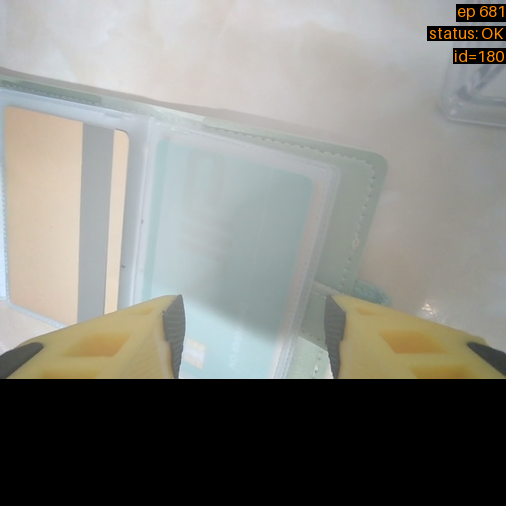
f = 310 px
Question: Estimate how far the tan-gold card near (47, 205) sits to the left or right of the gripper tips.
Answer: 81 millimetres left.

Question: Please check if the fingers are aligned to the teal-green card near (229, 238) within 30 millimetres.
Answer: Yes.

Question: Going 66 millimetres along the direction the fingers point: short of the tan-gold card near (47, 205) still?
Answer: No.

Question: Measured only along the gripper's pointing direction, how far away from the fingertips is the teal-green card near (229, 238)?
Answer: Around 19 millimetres.

